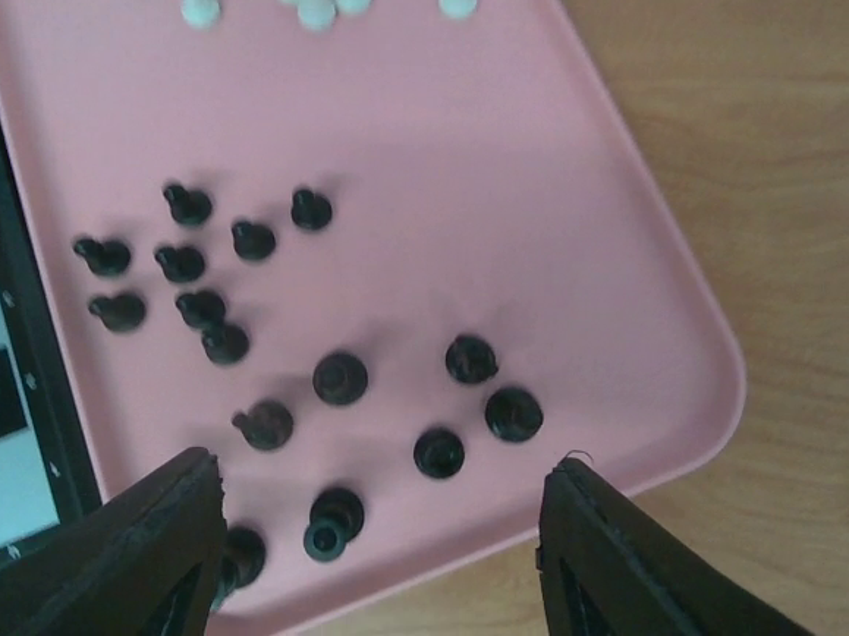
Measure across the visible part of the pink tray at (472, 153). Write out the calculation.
Real span ≈ 21.9 cm
Edge pixels: (55, 316), (608, 95)
Span in pixels = √((608 - 55)² + (316 - 95)²) = 596 px
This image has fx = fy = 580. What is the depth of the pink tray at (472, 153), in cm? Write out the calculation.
Depth = focal length × real span / span in pixels = 580 × 21.9 / 596 = 21.3 cm
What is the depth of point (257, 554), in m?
0.193
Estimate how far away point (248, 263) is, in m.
0.218
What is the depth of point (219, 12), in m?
0.240
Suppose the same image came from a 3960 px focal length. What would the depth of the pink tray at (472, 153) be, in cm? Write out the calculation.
Depth = focal length × real span / span in pixels = 3960 × 21.9 / 596 = 145.5 cm
